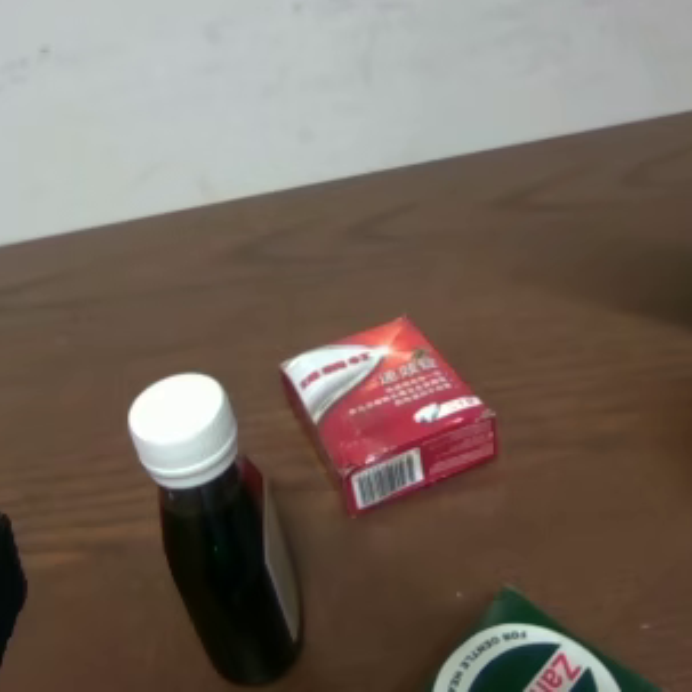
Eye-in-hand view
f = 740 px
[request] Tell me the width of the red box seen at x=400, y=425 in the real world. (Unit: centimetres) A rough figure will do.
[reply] 7 cm
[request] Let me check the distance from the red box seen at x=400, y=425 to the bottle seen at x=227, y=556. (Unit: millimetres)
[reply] 104 mm
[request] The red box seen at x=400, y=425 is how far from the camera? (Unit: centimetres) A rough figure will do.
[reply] 31 cm
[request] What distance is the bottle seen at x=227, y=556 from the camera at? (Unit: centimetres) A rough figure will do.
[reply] 23 cm
